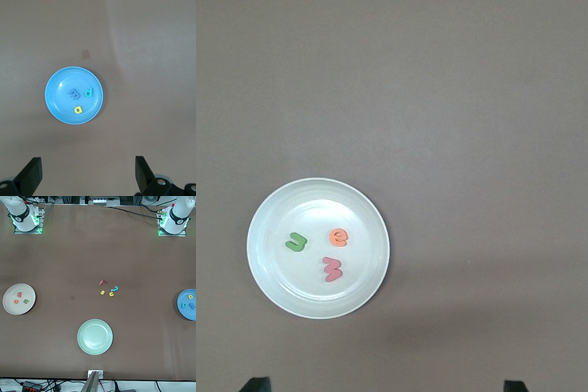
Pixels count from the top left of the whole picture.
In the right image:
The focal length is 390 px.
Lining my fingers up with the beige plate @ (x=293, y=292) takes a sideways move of 17 cm left.
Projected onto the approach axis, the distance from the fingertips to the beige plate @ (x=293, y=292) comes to 40 cm.
